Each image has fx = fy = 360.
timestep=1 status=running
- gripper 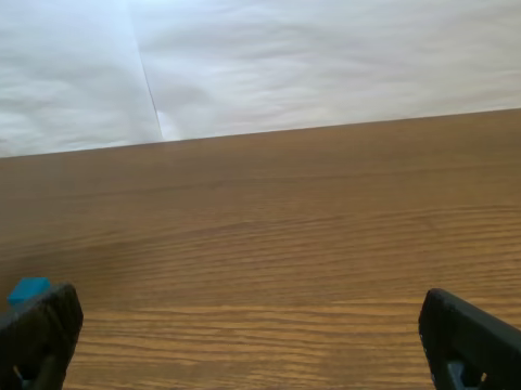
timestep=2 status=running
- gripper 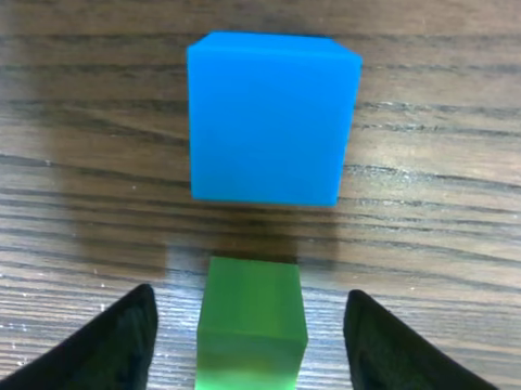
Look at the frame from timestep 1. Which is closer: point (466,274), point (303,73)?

Point (466,274)

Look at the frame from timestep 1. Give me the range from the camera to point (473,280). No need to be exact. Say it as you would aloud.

Three hundred thirteen millimetres

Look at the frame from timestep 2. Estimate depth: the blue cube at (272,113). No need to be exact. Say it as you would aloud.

Fifty-seven millimetres

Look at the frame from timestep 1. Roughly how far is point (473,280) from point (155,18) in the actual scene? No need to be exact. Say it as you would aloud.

Five hundred forty-one millimetres

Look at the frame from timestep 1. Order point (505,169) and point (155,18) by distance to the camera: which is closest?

Point (505,169)

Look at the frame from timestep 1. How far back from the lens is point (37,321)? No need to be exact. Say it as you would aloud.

Seventy-eight millimetres

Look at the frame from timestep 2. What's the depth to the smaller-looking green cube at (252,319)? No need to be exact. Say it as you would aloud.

Eighty-five millimetres

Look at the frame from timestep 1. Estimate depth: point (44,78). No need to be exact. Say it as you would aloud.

Six hundred one millimetres

